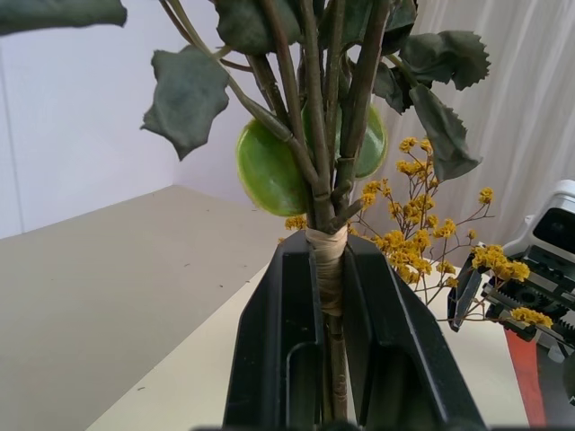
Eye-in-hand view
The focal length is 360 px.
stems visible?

yes

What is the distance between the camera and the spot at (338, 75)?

8 cm

